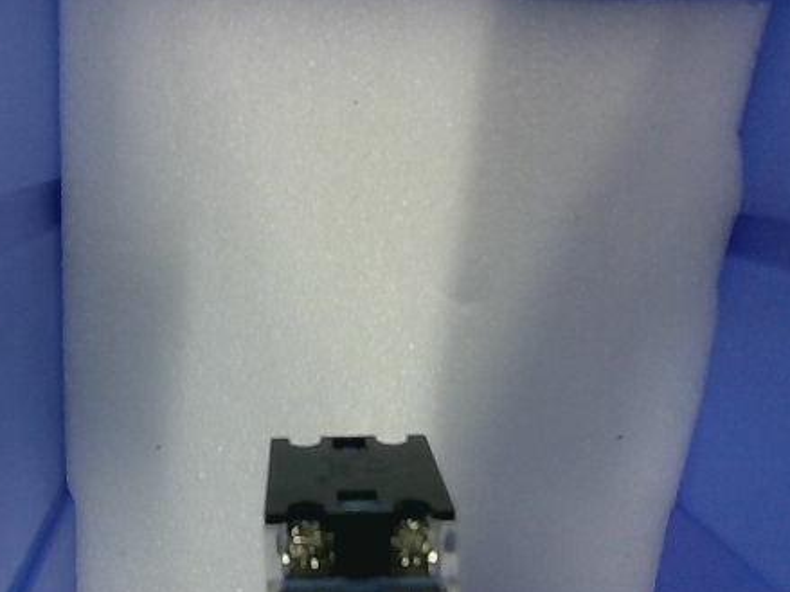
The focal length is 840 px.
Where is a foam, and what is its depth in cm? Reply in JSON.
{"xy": [393, 204], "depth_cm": 21.6}
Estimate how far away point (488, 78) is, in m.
0.209
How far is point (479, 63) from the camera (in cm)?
20.8
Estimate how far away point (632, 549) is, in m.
0.247
